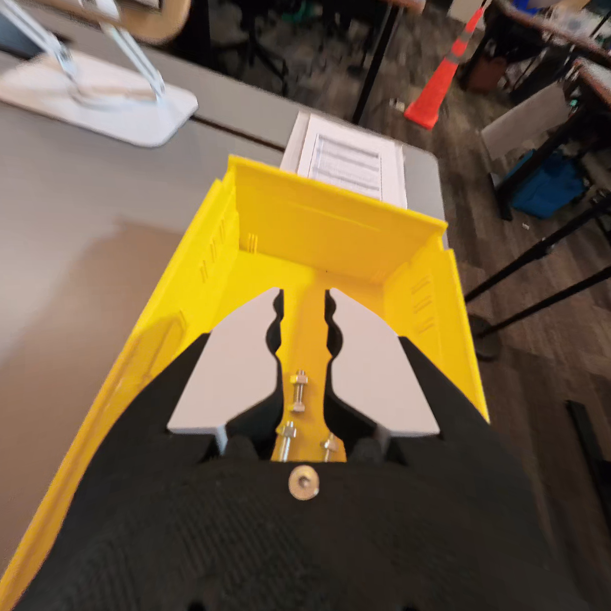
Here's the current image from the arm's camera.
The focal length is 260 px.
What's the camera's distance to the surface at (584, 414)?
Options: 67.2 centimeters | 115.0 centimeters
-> 115.0 centimeters
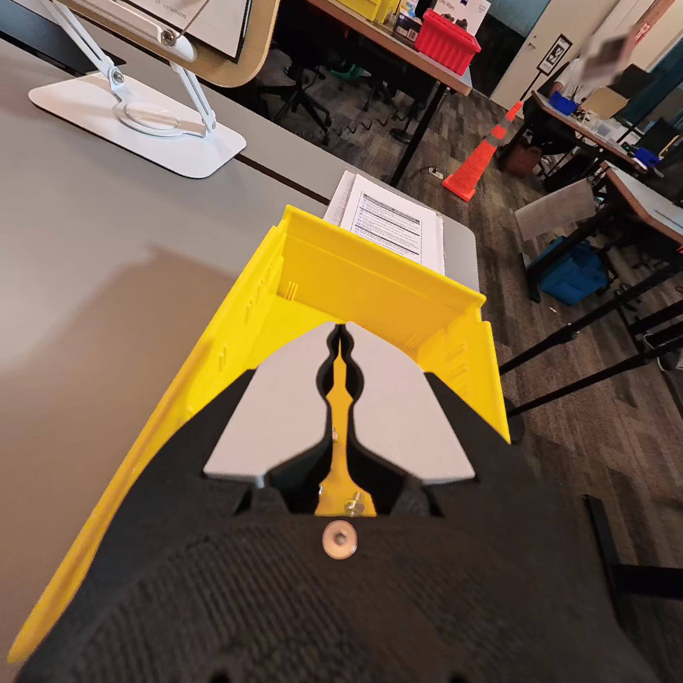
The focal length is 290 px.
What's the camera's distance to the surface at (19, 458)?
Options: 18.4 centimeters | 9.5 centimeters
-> 18.4 centimeters
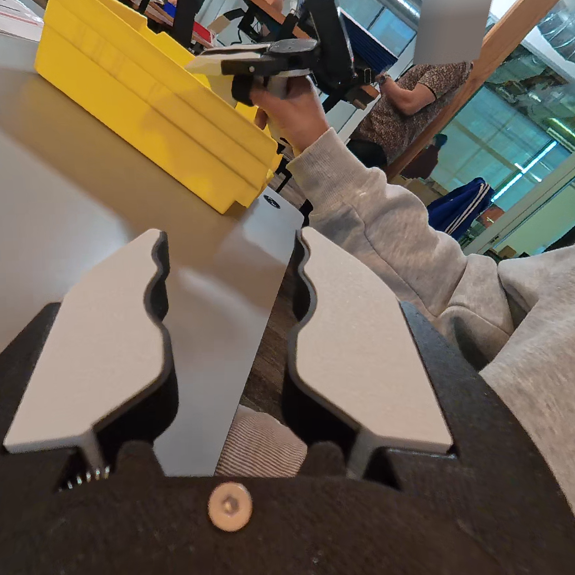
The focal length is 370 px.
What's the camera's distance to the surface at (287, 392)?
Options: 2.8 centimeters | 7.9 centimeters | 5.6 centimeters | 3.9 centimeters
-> 7.9 centimeters
